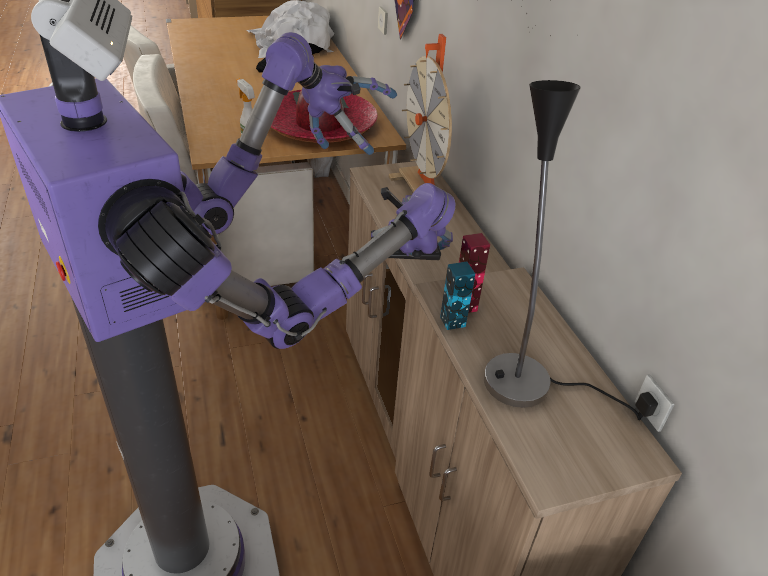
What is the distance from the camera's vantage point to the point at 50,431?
2279 millimetres

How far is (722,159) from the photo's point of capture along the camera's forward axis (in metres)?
1.07

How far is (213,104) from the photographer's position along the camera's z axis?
266.8 cm

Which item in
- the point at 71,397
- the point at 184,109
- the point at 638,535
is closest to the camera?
the point at 638,535

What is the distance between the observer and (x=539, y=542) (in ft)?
4.13

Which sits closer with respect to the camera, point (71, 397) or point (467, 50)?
point (467, 50)

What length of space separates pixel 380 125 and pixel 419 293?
118.4 centimetres

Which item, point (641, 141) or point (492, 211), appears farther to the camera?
point (492, 211)

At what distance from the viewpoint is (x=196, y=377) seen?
251.2 cm

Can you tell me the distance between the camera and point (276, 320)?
1199 mm

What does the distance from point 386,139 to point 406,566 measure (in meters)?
1.51

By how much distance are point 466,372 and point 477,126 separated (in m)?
0.83

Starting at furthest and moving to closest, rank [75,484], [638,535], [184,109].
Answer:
[184,109] → [75,484] → [638,535]

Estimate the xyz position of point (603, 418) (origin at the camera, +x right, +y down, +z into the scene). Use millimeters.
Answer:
(453, 269, 1346)

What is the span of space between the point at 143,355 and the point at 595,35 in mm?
1111

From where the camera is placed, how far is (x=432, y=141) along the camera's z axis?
6.367 ft

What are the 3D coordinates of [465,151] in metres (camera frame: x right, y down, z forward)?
(0.252, -0.423, 2.023)

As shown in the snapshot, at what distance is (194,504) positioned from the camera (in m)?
1.66

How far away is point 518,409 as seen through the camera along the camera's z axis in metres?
1.35

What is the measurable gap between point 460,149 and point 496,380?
0.93 meters

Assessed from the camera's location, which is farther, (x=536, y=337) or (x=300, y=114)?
(x=300, y=114)

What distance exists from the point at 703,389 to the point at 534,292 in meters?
0.35

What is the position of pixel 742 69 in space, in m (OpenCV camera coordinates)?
(0.551, -0.336, 1.004)
